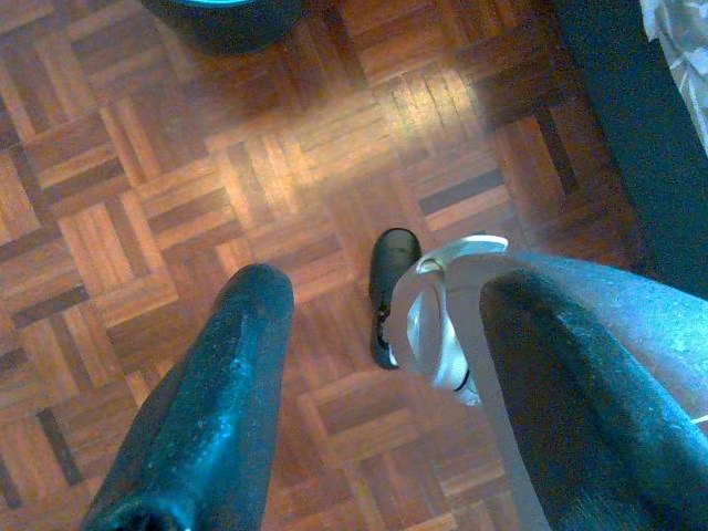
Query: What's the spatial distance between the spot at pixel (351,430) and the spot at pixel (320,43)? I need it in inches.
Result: 22.3 inches
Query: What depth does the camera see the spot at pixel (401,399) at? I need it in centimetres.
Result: 65.9 centimetres
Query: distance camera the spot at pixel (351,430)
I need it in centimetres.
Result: 66.4 centimetres
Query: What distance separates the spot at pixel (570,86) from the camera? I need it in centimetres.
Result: 62.3 centimetres
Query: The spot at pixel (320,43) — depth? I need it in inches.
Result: 24.7 inches
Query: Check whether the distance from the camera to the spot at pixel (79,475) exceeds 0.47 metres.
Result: yes
